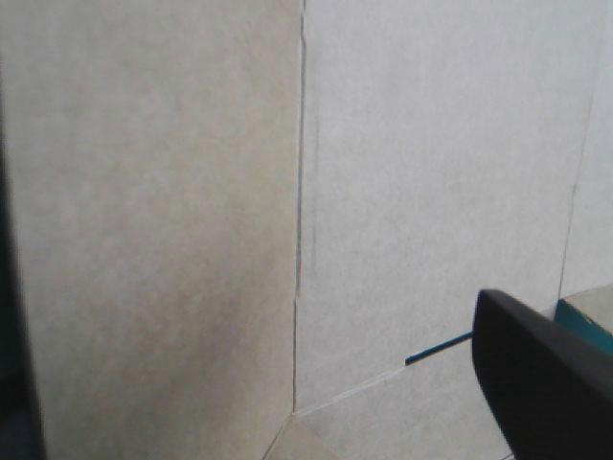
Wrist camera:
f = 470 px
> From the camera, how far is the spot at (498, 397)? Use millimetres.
About 107 millimetres.
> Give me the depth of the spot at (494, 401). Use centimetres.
The depth is 11.0 centimetres.
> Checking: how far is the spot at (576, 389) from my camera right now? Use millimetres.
Depth: 79 millimetres.
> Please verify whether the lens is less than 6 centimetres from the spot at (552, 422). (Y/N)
N.
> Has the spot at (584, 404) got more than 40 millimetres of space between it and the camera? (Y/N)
Y.
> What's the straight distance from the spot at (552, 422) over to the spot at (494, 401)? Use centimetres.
About 2.4 centimetres.
